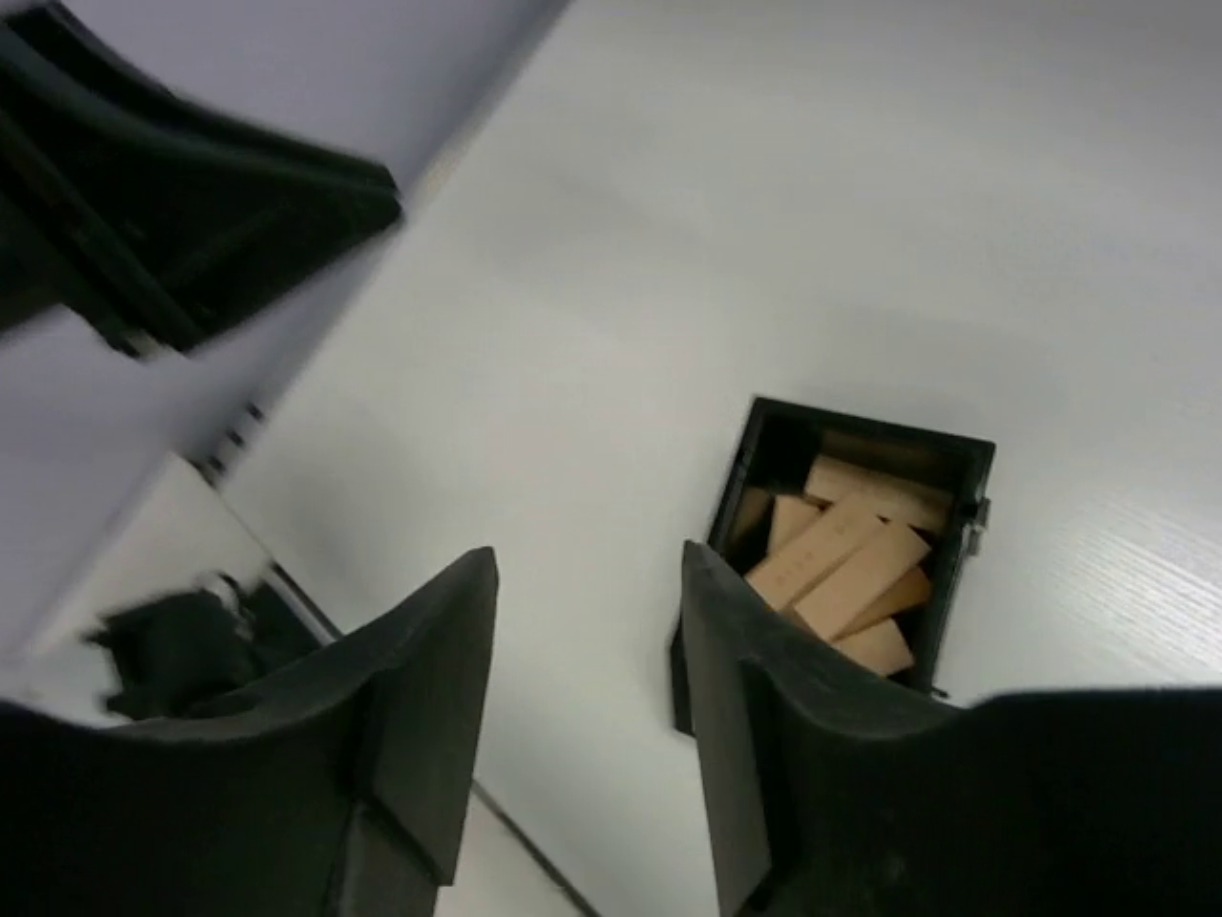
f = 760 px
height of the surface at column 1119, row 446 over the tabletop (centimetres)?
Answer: 0.0
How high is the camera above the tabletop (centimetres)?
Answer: 43.0
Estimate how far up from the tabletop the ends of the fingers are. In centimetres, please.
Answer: 29.7
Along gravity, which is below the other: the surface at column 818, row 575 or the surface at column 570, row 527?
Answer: surface at column 570, row 527
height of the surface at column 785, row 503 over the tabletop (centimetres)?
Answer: 2.9
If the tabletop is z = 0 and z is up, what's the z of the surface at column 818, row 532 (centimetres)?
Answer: 3.7
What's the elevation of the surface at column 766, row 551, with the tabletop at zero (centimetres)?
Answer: 2.6
